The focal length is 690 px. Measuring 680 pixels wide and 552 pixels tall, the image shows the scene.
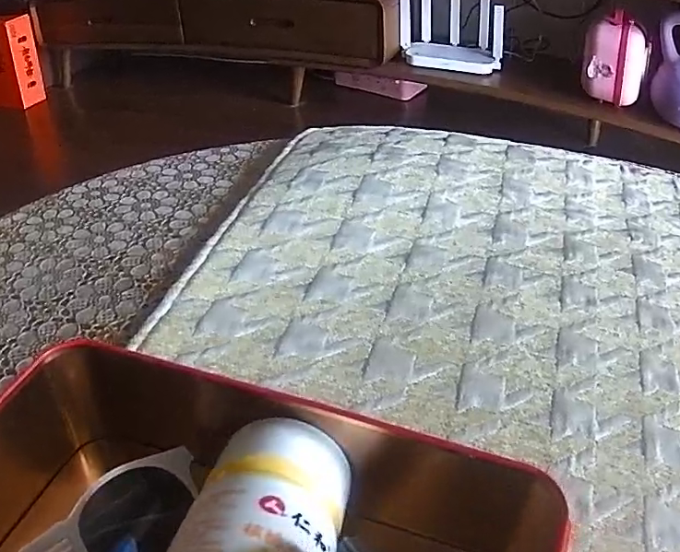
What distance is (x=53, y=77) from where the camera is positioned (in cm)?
207.7

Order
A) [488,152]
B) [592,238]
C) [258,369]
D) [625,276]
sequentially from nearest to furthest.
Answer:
[258,369]
[625,276]
[592,238]
[488,152]

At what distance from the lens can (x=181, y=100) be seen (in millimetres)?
1895

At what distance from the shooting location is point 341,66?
1673mm

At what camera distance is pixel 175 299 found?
0.35 metres

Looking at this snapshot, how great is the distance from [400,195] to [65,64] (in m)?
1.96

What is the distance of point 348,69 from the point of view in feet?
5.49

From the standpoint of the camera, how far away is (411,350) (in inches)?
12.43

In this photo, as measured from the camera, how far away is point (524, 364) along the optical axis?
30.9 cm

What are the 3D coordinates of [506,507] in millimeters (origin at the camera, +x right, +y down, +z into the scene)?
(51, 66, 191)

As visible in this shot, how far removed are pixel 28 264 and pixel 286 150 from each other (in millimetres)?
193

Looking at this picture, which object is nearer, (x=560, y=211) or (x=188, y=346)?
(x=188, y=346)

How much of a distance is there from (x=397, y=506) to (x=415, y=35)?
1.65 m

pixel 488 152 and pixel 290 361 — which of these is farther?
pixel 488 152

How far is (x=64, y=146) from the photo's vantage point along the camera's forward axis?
5.642 feet

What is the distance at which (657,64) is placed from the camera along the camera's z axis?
1403 mm

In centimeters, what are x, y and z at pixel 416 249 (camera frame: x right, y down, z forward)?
(4.3, -1.6, 38.6)

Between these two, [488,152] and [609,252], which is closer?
[609,252]

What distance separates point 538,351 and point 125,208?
0.28 metres

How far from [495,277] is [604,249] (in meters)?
0.08

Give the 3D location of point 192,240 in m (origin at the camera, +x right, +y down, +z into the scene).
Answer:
(-0.088, -0.022, 0.406)

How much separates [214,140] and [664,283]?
1421mm

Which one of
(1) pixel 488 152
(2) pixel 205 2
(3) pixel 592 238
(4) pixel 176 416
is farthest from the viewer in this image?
(2) pixel 205 2
